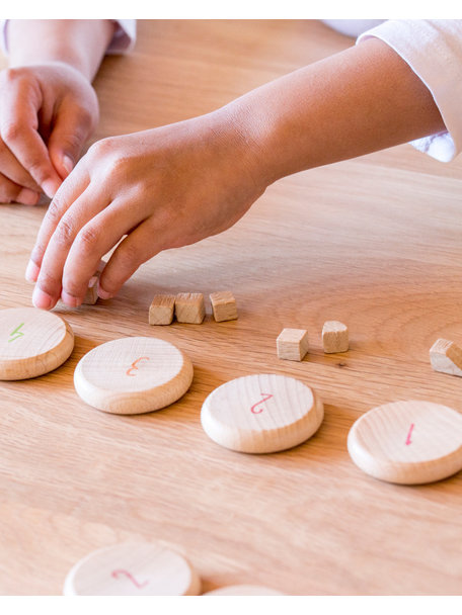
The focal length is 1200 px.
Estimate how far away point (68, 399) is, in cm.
66.2
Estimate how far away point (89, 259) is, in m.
0.720
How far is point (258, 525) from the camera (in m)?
0.578
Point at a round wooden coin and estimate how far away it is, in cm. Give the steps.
Location: (133, 573)
Opposite edges: (68, 574), (195, 572)
Span in pixels = √((195 − 68)² + (574 − 572)²) = 127 px
Real span ≈ 5.8 cm
Depth = focal length × real span / span in pixels = 1200 × 5.8 / 127 = 54.8 cm
